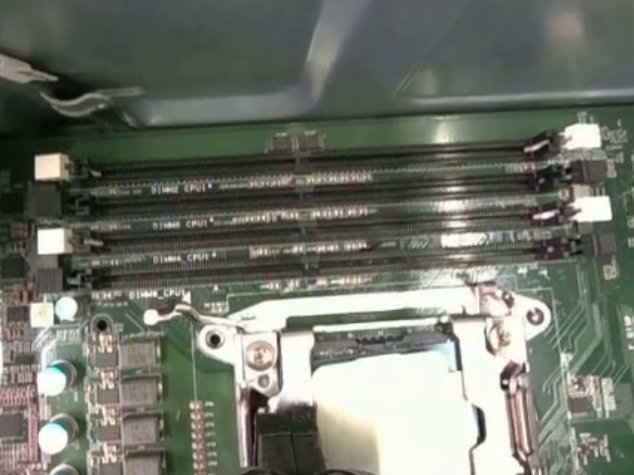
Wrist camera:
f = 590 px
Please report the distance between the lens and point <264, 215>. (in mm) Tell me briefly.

About 173 mm from the camera.

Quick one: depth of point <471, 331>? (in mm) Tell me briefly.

I'd estimate 173 mm.

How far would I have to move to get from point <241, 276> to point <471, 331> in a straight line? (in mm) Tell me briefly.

It comes to 66 mm.

